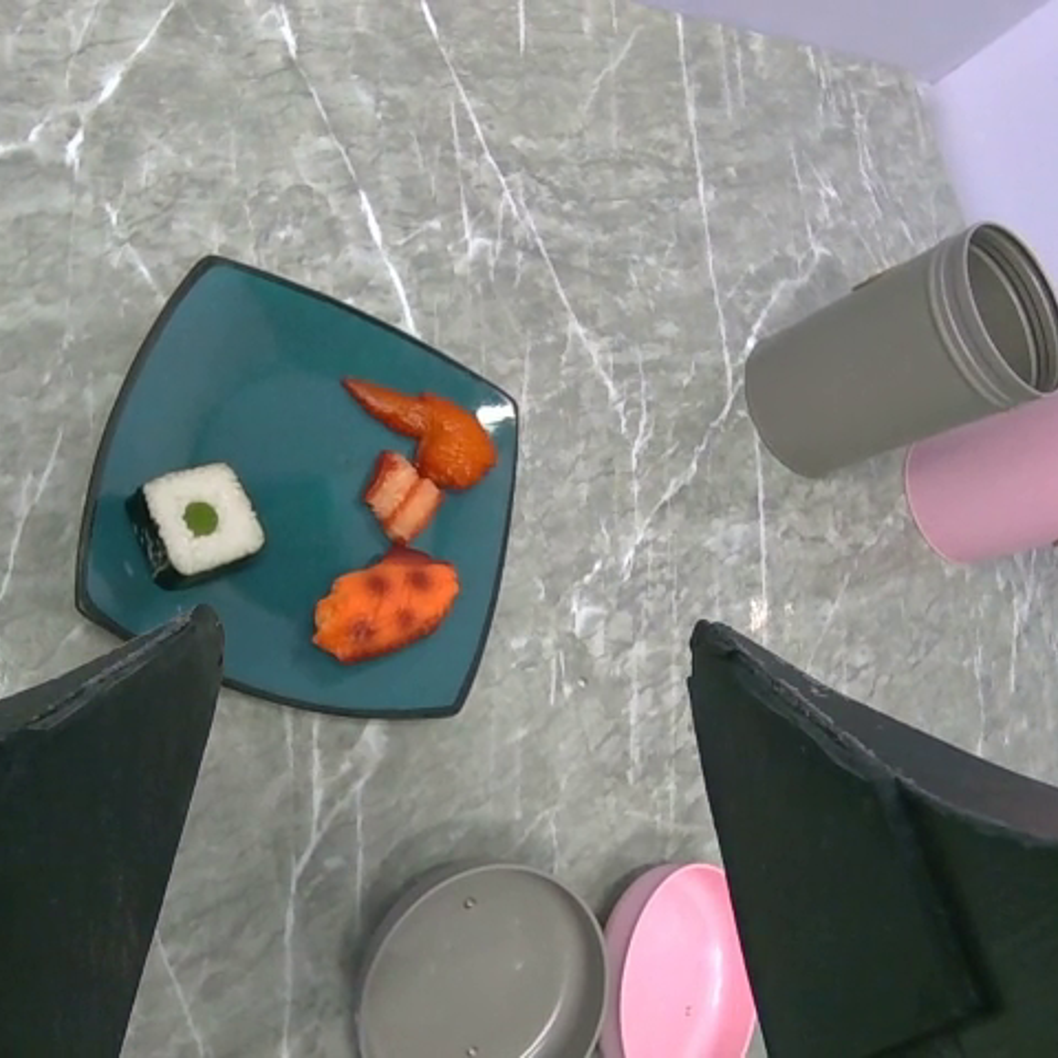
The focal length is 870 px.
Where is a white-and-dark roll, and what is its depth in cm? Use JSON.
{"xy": [201, 521], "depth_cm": 33.8}
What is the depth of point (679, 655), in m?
0.49
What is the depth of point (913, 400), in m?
0.50
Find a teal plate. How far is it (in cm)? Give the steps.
Position in the image: (256, 386)
Endpoints: (106, 422), (501, 580)
Apparent size = √((501 - 106)² + (580 - 422)²) = 425 px
True size ≈ 18.9 cm
Distance = focal length × true size / apparent size = 870 × 18.9 / 425 = 38.7 cm
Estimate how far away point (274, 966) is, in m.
0.34
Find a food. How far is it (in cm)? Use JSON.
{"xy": [384, 605], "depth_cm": 37.4}
